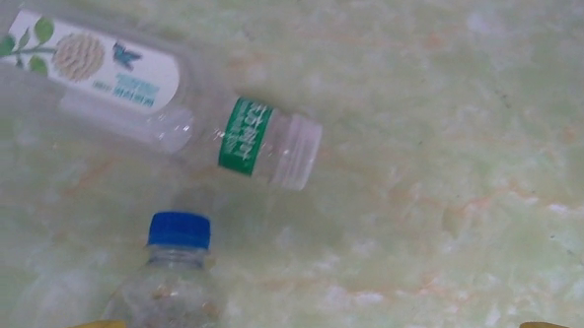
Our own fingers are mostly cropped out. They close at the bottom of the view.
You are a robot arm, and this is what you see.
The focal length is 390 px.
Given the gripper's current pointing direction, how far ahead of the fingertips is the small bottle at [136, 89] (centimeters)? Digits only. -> 10.9
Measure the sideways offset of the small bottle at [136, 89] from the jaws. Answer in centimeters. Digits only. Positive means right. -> -8.6
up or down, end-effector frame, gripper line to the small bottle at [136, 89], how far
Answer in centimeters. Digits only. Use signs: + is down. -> -2.9
